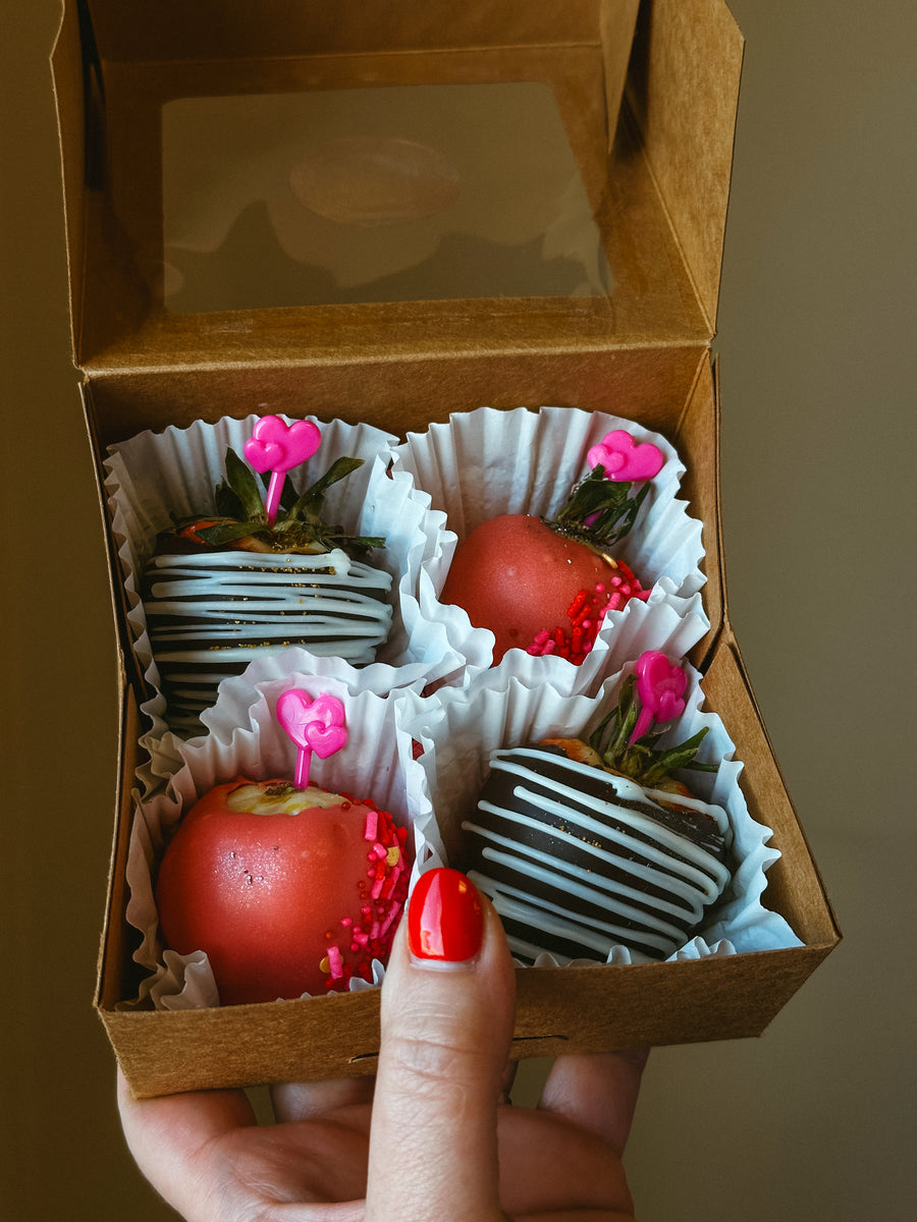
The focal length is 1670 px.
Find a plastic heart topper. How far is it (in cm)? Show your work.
Pixel: (280, 452)
Edge pixels: (268, 523), (293, 421)
Size in pixels = √((293 − 268)² + (523 − 421)²) = 105 px
Actual size ≈ 1.7 cm
Depth = focal length × actual size / size in pixels = 1670 × 1.7 / 105 = 27.0 cm
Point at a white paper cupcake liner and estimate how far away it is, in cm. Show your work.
Pixel: (580, 714)
Edge pixels: (418, 707), (800, 945)
Size in pixels = √((800 − 418)² + (945 − 707)²) = 450 px
Actual size ≈ 7.1 cm
Depth = focal length × actual size / size in pixels = 1670 × 7.1 / 450 = 26.3 cm
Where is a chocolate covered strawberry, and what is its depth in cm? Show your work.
Pixel: (286, 875)
Edge pixels: (245, 1000), (340, 702)
Size in pixels = √((340 − 245)² + (1000 − 702)²) = 313 px
Actual size ≈ 4.6 cm
Depth = focal length × actual size / size in pixels = 1670 × 4.6 / 313 = 24.5 cm
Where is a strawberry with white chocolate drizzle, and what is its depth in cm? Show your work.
Pixel: (601, 833)
Edge pixels: (531, 960), (685, 674)
Size in pixels = √((685 − 531)² + (960 − 674)²) = 325 px
Actual size ≈ 4.9 cm
Depth = focal length × actual size / size in pixels = 1670 × 4.9 / 325 = 25.2 cm
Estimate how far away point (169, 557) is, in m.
0.27
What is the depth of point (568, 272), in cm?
29.2
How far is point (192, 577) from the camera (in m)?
0.27
